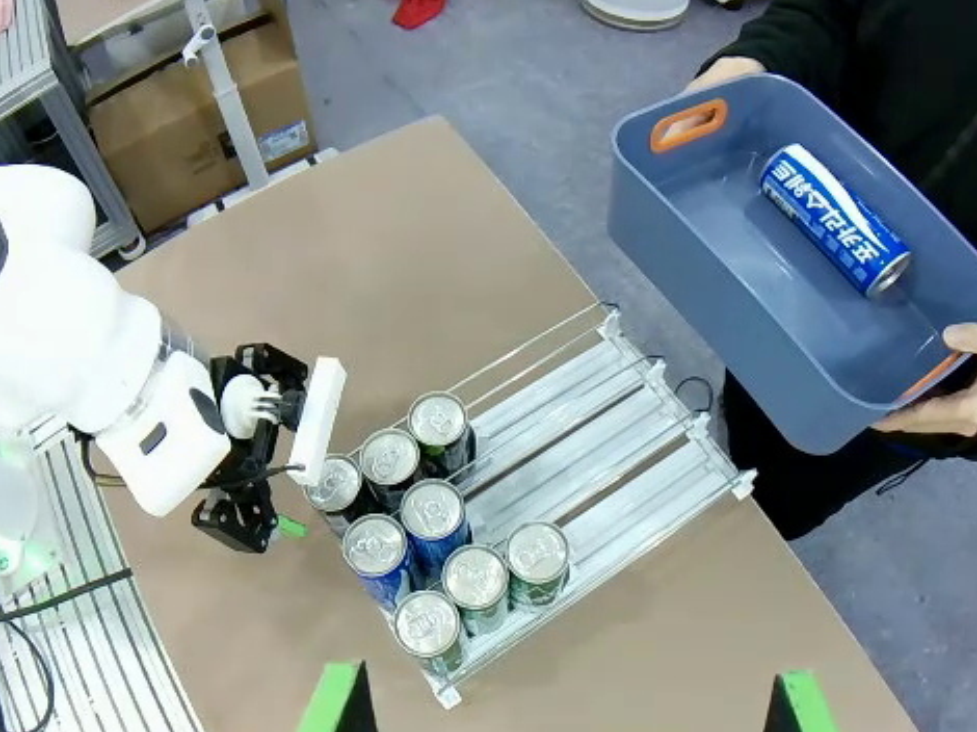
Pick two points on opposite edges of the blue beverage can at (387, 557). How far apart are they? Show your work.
Physical span ≈ 4.8 cm
Edge pixels: (358, 577), (408, 544)
Span in pixels = √((408 - 358)² + (577 - 544)²) = 60 px
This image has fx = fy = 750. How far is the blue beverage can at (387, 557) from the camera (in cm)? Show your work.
Distance from the camera = focal length × physical span / span in pixels = 750 × 4.8 / 60 = 60.0 cm
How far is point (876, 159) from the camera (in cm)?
50.8
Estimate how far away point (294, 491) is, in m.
0.738
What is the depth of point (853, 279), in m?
0.545
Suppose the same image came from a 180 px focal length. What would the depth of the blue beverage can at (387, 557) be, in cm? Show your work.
Distance from the camera = focal length × physical span / span in pixels = 180 × 4.8 / 60 = 14.4 cm
